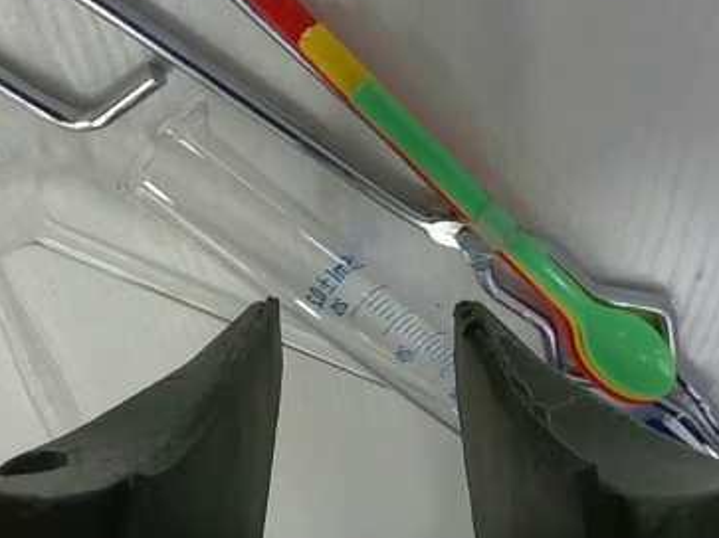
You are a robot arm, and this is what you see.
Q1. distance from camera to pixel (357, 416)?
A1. around 22.3 centimetres

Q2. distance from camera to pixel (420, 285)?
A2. around 18.1 centimetres

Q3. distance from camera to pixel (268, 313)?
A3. around 13.4 centimetres

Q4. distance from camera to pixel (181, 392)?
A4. around 9.8 centimetres

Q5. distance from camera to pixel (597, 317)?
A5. around 18.0 centimetres

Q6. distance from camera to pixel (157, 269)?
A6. around 18.0 centimetres

